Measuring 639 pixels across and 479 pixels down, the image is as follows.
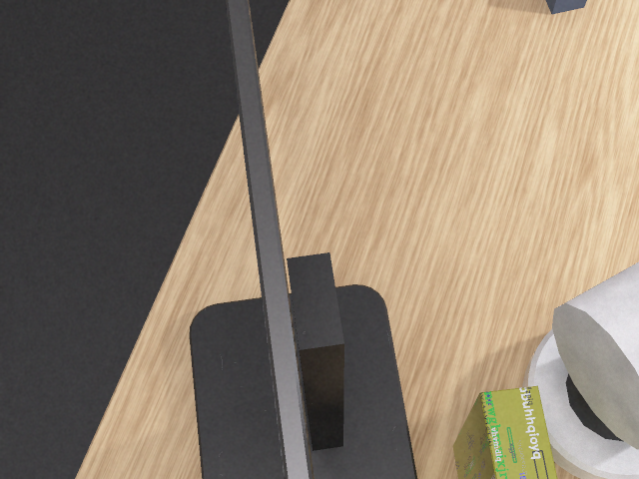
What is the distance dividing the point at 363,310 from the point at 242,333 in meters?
0.10

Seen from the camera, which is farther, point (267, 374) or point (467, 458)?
point (267, 374)

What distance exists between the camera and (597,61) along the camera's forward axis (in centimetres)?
92.8

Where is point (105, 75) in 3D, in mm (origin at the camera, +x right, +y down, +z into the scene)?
(-381, -292, 1707)

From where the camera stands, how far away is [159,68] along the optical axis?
1710mm

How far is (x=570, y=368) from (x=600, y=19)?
0.43 metres

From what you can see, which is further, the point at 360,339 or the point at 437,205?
the point at 437,205

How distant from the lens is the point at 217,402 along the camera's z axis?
0.79 metres

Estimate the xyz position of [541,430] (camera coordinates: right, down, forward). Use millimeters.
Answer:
(142, 122, 615)

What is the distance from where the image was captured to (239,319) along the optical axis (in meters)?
0.82

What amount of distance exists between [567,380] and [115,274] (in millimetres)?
953

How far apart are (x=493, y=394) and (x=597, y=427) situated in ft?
0.51

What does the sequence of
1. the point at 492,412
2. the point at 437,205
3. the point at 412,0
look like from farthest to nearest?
1. the point at 412,0
2. the point at 437,205
3. the point at 492,412

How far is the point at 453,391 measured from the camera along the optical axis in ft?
2.62

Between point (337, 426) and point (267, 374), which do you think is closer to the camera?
point (337, 426)

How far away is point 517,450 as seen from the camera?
2.003 feet

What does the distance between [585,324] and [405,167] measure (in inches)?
12.43

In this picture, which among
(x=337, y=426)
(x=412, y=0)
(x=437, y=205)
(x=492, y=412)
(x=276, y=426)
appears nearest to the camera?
(x=492, y=412)

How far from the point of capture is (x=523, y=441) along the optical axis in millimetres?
613

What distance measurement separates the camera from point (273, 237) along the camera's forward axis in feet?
1.03

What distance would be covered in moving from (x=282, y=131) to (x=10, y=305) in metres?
0.81

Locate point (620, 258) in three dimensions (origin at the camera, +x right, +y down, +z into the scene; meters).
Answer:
(0.264, 0.017, 0.844)

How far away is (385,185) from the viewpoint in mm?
878
